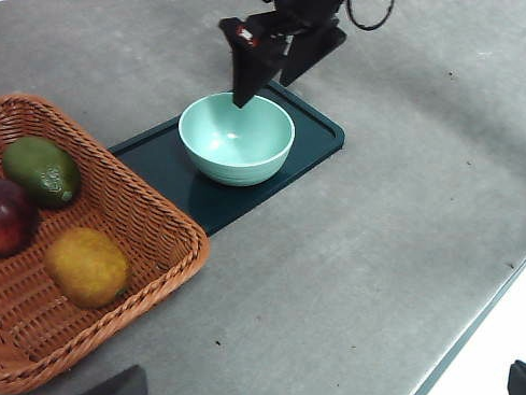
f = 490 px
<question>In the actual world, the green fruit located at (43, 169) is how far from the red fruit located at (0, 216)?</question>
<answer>6.0 cm</answer>
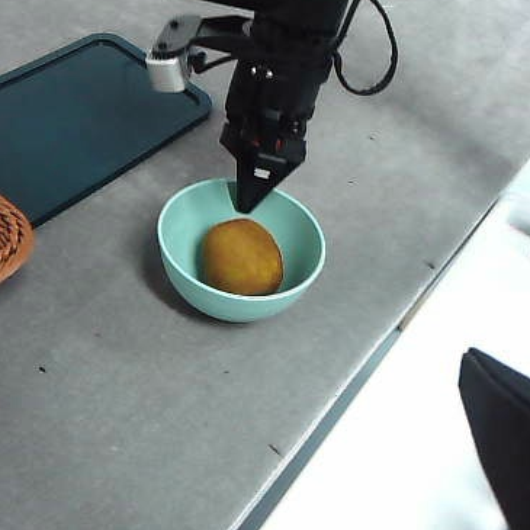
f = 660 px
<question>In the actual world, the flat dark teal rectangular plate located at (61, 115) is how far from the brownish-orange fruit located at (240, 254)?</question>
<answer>24.0 cm</answer>
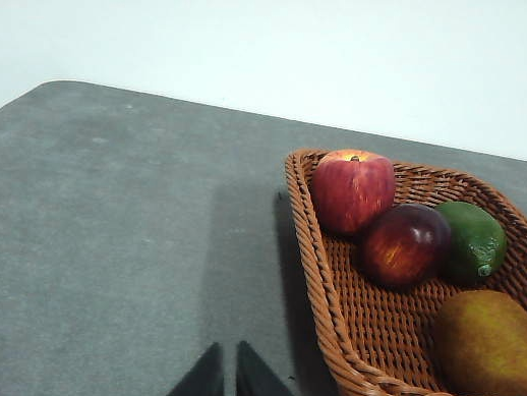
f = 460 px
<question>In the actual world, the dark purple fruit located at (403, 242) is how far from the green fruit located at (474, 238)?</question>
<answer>6.4 cm</answer>
